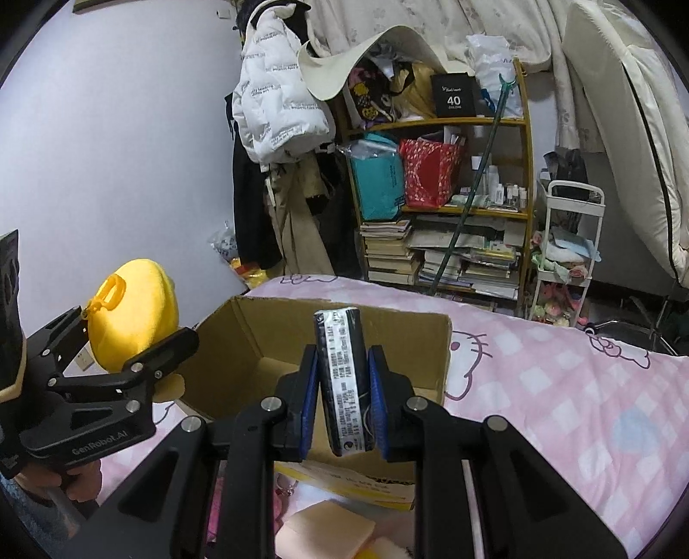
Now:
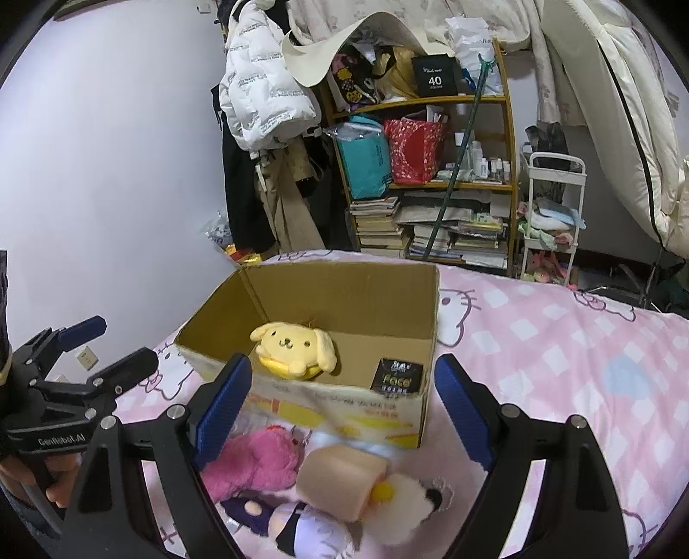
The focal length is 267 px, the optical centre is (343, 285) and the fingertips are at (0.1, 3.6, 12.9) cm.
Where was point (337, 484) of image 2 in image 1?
[316, 549]
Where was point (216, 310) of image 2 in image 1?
[205, 345]
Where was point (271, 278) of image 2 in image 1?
[265, 313]
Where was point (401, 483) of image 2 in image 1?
[388, 553]
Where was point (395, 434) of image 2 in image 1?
[386, 501]
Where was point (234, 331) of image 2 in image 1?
[225, 371]
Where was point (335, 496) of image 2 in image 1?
out of view
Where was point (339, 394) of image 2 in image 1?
[326, 468]
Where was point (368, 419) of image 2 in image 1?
[357, 489]
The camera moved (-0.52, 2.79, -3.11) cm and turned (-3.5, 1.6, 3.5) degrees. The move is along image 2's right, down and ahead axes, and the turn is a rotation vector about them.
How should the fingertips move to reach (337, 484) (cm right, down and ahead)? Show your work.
Same point in image 1: (316, 549)
Lens distortion: too large to triangulate
Estimated depth ≈ 14.4 cm
Right of the camera ≈ -0.4 cm
Down from the camera ≈ 13.5 cm
Offset = (right, down, depth) − fingertips = (-0.4, 13.5, 14.4) − (0.1, 3.6, 12.9) = (-0.5, 9.9, 1.5) cm
Would closing now pinch that exact spot? no
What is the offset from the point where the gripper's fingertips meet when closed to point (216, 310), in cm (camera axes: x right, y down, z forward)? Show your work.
Same point in image 1: (205, 345)
Lens distortion: too large to triangulate
Estimated depth ≈ 29.3 cm
Right of the camera ≈ -15.1 cm
Down from the camera ≈ 3.0 cm
Offset = (right, down, depth) − fingertips = (-15.1, 3.0, 29.3) − (0.1, 3.6, 12.9) = (-15.2, -0.6, 16.4) cm
Would closing now pinch that exact spot? no
